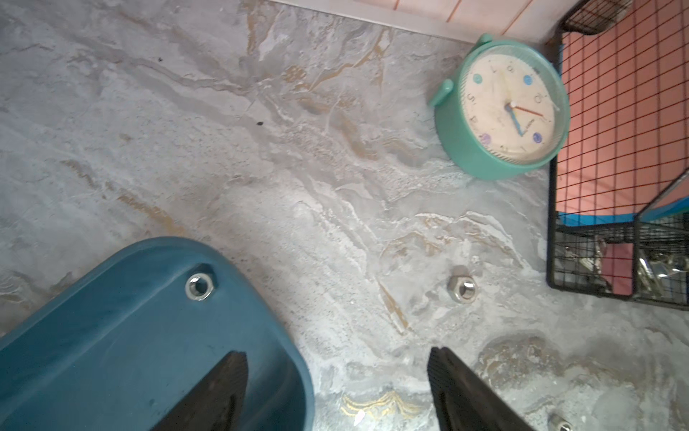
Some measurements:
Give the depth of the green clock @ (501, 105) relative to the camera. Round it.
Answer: Close to 23 cm.
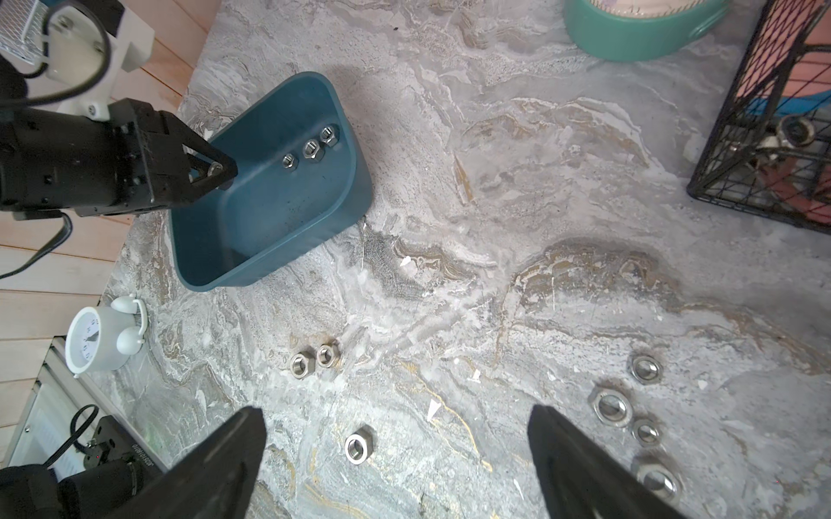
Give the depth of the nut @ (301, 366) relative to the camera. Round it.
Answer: Close to 32 cm.
